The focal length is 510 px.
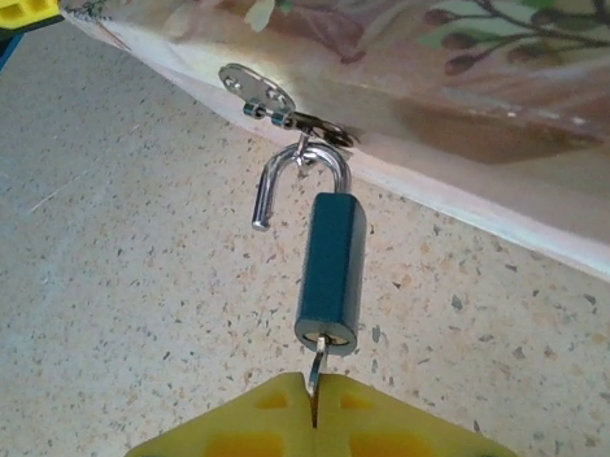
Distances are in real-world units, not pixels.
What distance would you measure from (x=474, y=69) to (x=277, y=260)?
0.13 metres

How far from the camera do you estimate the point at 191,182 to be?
0.24 meters

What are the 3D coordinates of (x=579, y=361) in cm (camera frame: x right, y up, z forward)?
(6.5, -3.2, 12.0)

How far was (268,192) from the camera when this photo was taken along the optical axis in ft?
0.37

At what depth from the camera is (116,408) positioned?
0.22 meters

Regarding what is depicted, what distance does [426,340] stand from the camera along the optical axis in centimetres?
14.4

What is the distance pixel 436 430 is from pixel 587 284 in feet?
0.25

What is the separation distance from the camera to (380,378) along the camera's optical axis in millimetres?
149

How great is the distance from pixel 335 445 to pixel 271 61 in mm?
65

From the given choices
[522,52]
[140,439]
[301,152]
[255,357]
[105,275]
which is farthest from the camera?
[105,275]

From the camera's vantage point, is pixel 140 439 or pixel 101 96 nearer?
pixel 140 439

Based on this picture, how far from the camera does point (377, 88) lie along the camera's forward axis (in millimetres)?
74

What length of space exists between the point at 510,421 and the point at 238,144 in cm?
15.8

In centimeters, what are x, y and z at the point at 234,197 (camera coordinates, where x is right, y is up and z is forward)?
(-3.0, 1.3, 21.8)

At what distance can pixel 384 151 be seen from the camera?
110mm

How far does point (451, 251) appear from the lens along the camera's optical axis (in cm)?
14.9

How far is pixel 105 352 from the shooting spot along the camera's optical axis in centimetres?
23.6

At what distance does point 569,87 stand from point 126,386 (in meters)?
0.21

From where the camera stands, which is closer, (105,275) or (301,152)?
(301,152)

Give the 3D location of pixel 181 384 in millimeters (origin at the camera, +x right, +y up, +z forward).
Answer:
(-48, -60, 198)

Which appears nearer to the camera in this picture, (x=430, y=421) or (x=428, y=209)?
(x=430, y=421)

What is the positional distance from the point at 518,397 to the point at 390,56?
0.09 m

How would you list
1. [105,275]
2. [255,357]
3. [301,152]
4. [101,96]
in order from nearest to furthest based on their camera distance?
1. [301,152]
2. [255,357]
3. [105,275]
4. [101,96]
